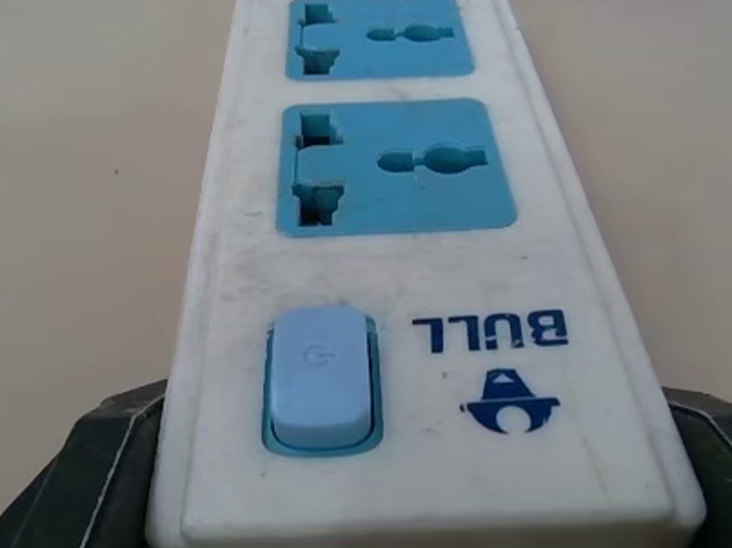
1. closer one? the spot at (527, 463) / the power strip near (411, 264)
spot at (527, 463)
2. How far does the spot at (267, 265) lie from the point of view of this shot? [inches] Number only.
3.5
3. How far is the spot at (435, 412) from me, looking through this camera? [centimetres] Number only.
7.3
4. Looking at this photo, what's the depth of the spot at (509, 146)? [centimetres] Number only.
10.9
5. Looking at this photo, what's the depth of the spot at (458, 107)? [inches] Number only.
4.6
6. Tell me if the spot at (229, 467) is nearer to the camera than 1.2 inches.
no
